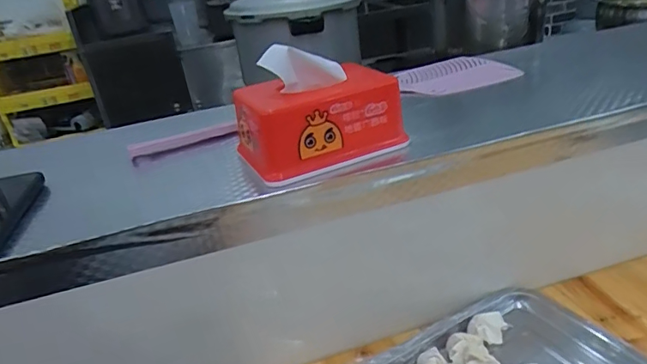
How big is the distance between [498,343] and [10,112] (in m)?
2.29

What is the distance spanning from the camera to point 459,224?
1.695ft

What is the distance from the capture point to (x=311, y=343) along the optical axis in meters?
0.54

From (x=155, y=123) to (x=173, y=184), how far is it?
0.455 ft

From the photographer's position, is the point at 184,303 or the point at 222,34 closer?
the point at 184,303

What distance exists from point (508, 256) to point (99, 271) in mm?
429

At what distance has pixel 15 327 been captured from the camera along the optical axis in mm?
416

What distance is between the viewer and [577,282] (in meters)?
0.59

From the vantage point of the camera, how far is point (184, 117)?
677 millimetres

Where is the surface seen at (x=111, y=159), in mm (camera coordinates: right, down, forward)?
(-241, -26, 545)

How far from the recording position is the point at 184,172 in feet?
1.83

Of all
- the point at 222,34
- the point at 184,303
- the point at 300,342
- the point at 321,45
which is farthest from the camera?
the point at 222,34

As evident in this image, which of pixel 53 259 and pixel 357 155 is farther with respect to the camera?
pixel 357 155

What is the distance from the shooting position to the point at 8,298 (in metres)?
0.40

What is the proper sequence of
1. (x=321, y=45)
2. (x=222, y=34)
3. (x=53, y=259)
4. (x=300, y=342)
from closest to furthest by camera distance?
(x=53, y=259) → (x=300, y=342) → (x=321, y=45) → (x=222, y=34)

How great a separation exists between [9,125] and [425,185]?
7.423ft

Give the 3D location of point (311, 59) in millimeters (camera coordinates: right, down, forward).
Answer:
(-11, -121, 474)

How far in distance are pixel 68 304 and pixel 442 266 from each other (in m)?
0.38

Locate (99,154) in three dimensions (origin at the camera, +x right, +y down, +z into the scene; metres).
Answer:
(-0.258, -0.032, 0.554)

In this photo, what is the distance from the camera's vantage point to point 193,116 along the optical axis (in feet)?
2.25

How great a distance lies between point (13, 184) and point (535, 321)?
583 mm

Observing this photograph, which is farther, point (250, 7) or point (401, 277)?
point (250, 7)

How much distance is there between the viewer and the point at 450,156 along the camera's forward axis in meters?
0.48
